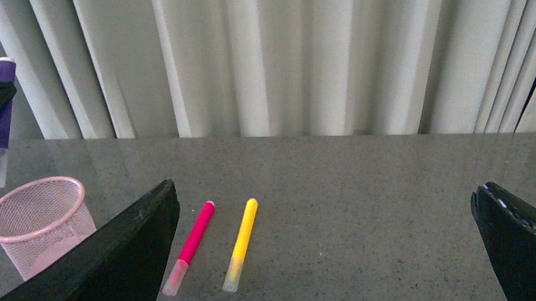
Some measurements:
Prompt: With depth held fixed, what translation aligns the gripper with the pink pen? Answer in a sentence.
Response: Go 13.1 cm to the left and 28.7 cm down.

